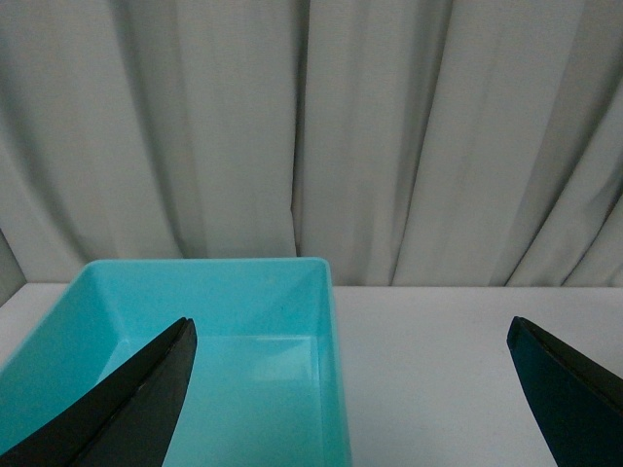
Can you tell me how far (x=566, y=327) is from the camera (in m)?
0.460

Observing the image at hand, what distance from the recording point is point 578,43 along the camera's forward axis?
0.357 meters

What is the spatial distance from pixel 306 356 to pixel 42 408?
0.235 m

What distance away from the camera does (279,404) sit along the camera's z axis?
0.366m

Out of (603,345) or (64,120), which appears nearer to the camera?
(64,120)

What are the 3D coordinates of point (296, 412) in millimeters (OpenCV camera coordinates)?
(-14, 160, 359)

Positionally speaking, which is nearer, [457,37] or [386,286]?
[457,37]

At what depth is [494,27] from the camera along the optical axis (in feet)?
1.092

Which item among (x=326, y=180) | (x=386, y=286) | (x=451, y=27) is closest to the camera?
(x=451, y=27)

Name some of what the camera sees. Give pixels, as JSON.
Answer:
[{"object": "teal bin", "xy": [215, 293]}]

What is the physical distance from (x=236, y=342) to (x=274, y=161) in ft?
0.663

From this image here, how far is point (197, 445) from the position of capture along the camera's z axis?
33.2 centimetres

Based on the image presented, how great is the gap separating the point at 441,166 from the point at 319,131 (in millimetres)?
134

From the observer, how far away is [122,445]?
68 mm

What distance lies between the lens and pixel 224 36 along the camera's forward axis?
33.7 cm

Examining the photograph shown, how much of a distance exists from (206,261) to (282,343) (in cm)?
12.5

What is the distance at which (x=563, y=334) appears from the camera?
45.1 cm

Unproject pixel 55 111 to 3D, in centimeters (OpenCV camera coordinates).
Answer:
(-25.8, -12.9, 39.0)
